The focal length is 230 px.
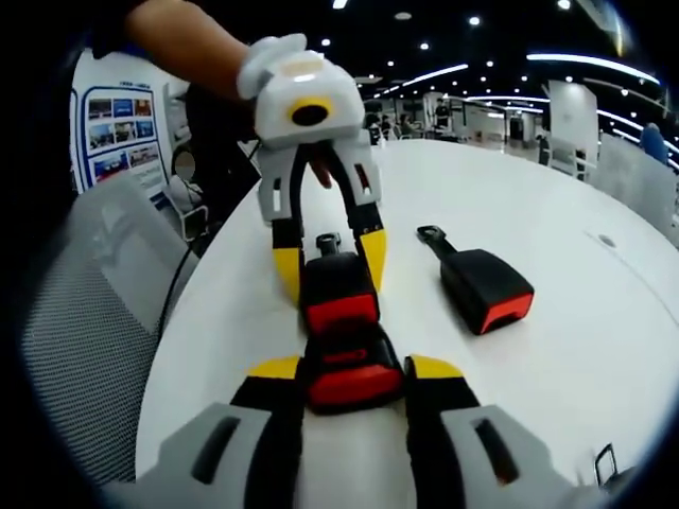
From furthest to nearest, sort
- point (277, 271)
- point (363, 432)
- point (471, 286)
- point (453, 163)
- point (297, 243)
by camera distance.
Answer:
point (453, 163), point (277, 271), point (297, 243), point (471, 286), point (363, 432)

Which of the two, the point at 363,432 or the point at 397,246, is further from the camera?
the point at 397,246

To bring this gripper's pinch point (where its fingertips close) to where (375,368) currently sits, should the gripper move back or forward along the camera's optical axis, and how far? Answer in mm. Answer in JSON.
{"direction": "back", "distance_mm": 29}

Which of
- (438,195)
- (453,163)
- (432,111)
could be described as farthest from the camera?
(432,111)

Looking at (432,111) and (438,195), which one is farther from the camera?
(432,111)

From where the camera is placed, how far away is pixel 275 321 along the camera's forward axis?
16.7 cm

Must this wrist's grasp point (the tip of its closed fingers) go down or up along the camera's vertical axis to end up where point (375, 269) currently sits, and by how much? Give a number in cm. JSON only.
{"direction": "up", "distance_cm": 5.4}

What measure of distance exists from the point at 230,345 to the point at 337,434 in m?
0.107

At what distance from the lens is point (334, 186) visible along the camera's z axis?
0.483m

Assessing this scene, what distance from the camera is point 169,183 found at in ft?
4.579

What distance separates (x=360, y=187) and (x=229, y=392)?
17.8cm

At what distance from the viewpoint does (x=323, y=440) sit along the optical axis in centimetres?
8.9

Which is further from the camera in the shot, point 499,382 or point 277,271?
point 277,271

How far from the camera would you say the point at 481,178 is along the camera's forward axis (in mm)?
449

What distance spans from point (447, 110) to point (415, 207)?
21.081 ft

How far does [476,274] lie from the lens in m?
0.138

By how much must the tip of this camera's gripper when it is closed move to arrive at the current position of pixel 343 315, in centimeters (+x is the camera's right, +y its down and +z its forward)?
(-0.7, -2.8, 1.0)

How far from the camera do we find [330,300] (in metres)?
0.136

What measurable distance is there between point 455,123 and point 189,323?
665.2 cm

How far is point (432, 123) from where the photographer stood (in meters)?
4.981

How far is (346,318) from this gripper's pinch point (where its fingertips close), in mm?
28

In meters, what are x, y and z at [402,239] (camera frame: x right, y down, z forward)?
(0.062, -0.024, 0.247)

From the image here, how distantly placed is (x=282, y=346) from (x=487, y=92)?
681.8 cm

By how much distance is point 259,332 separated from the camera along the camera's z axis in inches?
6.25

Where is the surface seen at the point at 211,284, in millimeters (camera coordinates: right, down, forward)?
(-156, 28, 222)

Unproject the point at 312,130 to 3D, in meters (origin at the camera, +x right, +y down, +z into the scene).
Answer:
(-0.024, -0.087, 0.131)

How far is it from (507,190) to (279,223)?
17.95 inches
